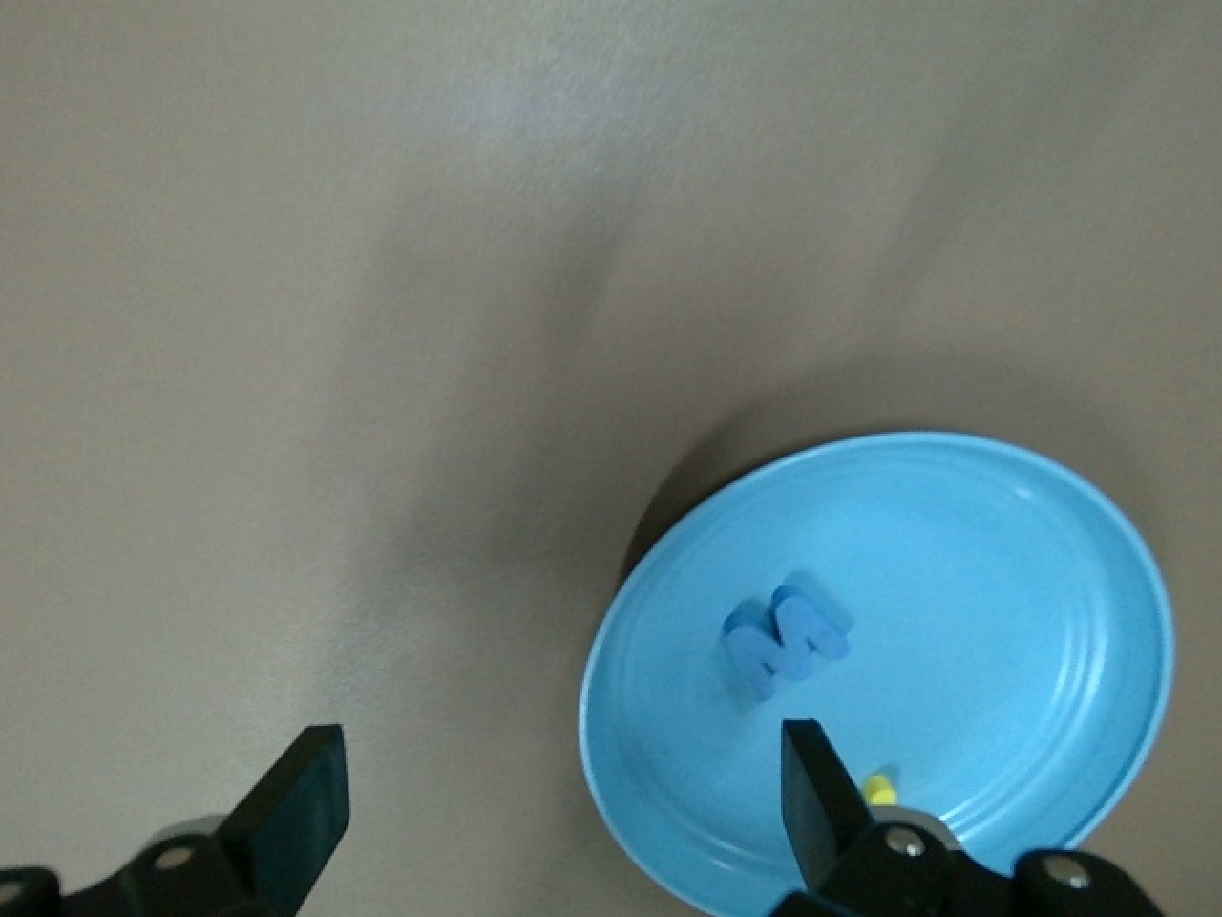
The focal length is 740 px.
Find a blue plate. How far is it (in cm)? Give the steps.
Pixel: (995, 575)
Edges: (579, 716), (1172, 614)
Size in the image = √((1172 − 579)² + (716 − 614)²) = 602 px
Actual size ≈ 19.2 cm
Distance from the camera = focal length × actual size ÷ size in the image = 740 × 19.2 ÷ 602 = 23.6 cm
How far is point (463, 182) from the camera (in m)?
0.211
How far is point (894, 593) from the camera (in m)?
0.255
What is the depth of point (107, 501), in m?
0.236
